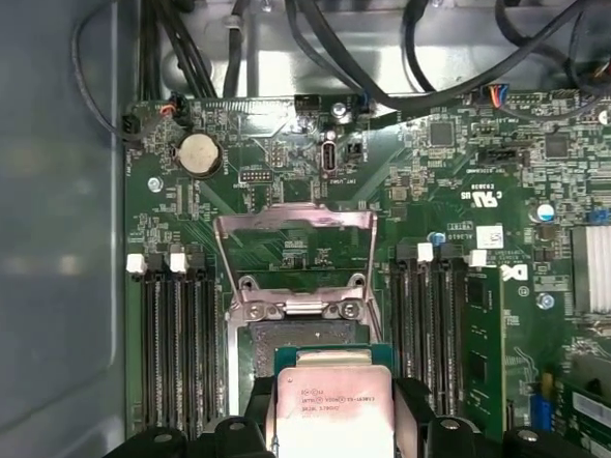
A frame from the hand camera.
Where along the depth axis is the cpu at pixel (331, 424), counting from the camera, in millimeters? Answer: approximately 151 mm
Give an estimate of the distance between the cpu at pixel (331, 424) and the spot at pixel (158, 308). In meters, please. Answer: approximately 0.105 m
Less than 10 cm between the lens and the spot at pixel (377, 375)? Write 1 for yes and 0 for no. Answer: 0
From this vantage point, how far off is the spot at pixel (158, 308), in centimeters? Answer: approximately 20.5 cm
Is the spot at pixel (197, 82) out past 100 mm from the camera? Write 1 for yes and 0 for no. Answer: 1
